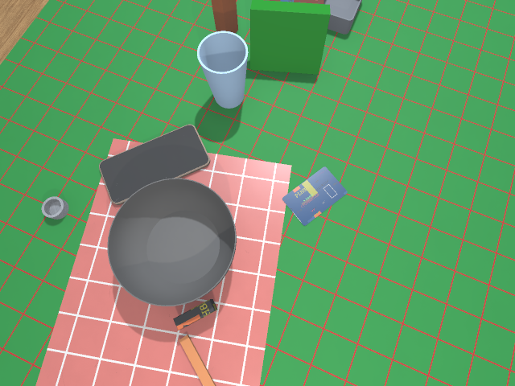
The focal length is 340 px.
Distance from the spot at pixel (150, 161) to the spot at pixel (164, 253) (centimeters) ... 14.5 cm
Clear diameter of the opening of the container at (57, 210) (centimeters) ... 2.4 cm
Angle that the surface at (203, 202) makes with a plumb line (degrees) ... 33°
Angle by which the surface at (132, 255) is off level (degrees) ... 57°
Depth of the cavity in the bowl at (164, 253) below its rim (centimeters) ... 6.5 cm
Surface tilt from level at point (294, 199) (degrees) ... 0°
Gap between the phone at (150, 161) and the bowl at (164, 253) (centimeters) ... 3.6 cm
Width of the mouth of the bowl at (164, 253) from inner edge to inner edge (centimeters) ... 15.7 cm
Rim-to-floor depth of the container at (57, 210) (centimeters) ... 1.2 cm
